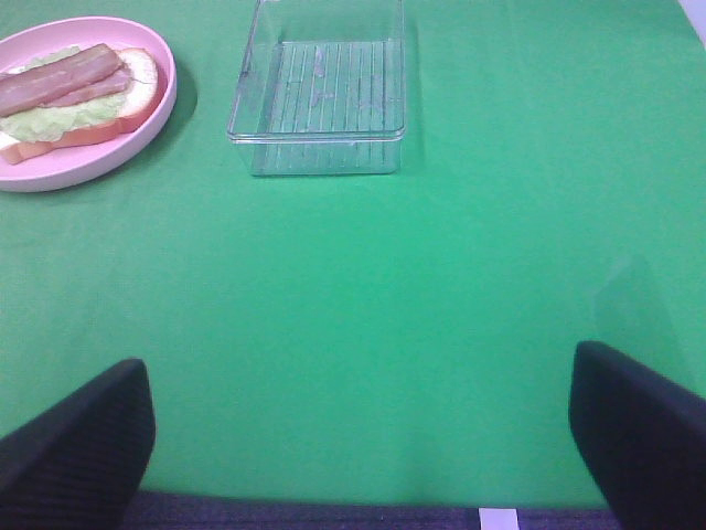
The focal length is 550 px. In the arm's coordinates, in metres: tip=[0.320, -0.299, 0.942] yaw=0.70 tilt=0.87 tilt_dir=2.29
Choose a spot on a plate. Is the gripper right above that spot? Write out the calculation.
Plate: pixel (67, 166)
Where the gripper would land: (350, 487)
Error right in the picture ≈ -0.231 m
Error up in the picture ≈ 0.247 m
Picture right, in the arm's axes = (cos(yaw), sin(yaw)) = (cos(0.70), sin(0.70)) = (0.765, 0.644)
Picture up, in the arm's axes = (-sin(yaw), cos(yaw)) = (-0.644, 0.765)
Move = error right · picture right + error up · picture up = -0.231 · (0.765, 0.644) + 0.247 · (-0.644, 0.765) = (-0.336, 0.040) m
New position = tip + move = (0.320, -0.299) + (-0.336, 0.040) = (-0.016, -0.259) m
Length of the move = √((-0.336)² + 0.040²) = 0.338 m
Lined up (within 0.02 m)? 0.338 ≥ 0.02, so no
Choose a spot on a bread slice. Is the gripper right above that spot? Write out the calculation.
Bread slice: pixel (140, 104)
Where the gripper would land: (350, 487)
Error right in the picture ≈ -0.175 m
Error up in the picture ≈ 0.298 m
Picture right, in the arm's axes = (cos(yaw), sin(yaw)) = (cos(0.70), sin(0.70)) = (0.765, 0.644)
Picture up, in the arm's axes = (-sin(yaw), cos(yaw)) = (-0.644, 0.765)
Move = error right · picture right + error up · picture up = -0.175 · (0.765, 0.644) + 0.298 · (-0.644, 0.765) = (-0.326, 0.115) m
New position = tip + move = (0.320, -0.299) + (-0.326, 0.115) = (-0.006, -0.184) m
Length of the move = √((-0.326)² + 0.115²) = 0.346 m
Lined up (within 0.02 m)? 0.346 ≥ 0.02, so no
